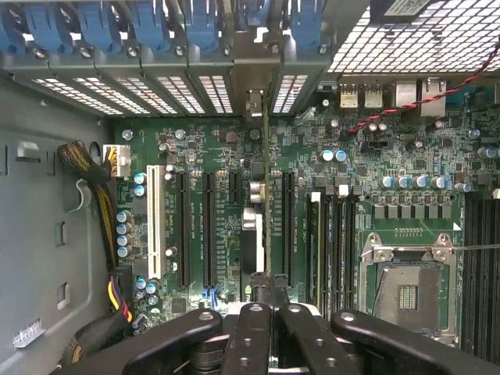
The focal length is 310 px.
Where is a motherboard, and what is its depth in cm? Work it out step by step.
Pixel: (358, 214)
Edges: (119, 224), (469, 224)
Apparent size = 469 - 119 = 350 px
Real size ≈ 27.3 cm
Distance = focal length * real size / apparent size = 310 * 27.3 / 350 = 24.2 cm
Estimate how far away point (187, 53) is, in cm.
13.1
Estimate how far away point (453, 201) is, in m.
0.239
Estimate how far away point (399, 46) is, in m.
0.162
